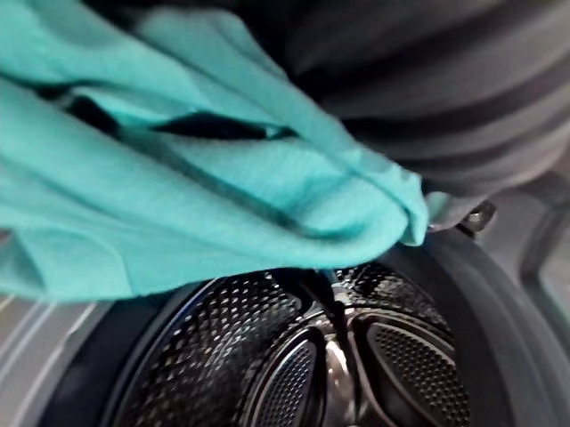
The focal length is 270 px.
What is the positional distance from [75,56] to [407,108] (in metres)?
0.089

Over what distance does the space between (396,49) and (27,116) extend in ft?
0.322

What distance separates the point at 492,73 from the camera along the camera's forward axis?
0.070m

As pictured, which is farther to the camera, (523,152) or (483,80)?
(523,152)

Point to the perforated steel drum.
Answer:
[294, 357]

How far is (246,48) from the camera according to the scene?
5.6 cm

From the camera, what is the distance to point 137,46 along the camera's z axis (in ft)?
0.206

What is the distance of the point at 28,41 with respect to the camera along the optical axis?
6.2 centimetres

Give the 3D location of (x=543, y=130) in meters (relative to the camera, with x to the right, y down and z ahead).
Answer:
(0.080, -0.029, 0.085)

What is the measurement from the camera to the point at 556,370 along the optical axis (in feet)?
0.257

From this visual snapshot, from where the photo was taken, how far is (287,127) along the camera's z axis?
2.69 inches

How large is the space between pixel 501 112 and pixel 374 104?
0.049 meters

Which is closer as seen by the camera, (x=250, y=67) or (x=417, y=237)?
(x=250, y=67)

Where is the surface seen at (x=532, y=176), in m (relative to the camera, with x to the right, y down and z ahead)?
(0.091, -0.017, 0.101)

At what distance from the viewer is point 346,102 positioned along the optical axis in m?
0.063

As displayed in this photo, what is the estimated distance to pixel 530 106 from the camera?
8.1cm

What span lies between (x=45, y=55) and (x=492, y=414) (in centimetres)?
15.5

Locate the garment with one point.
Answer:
[179,179]
